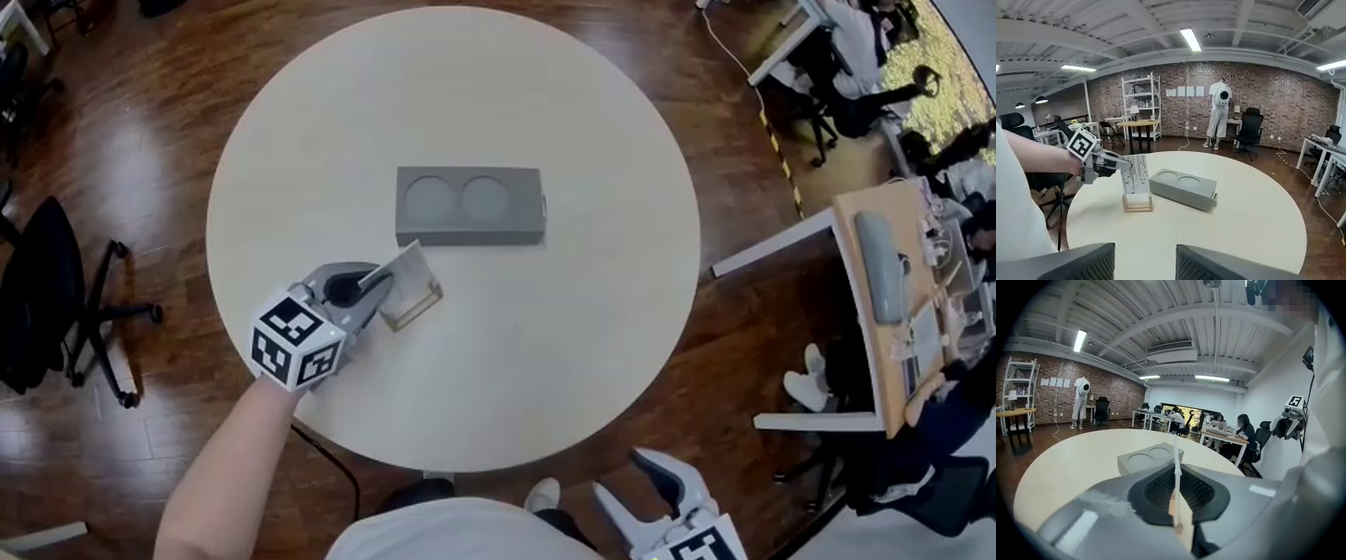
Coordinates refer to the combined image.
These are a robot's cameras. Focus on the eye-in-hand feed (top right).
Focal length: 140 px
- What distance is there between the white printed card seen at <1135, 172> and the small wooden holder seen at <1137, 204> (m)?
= 0.13
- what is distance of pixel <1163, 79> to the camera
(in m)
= 4.30
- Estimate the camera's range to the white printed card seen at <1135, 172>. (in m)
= 0.42
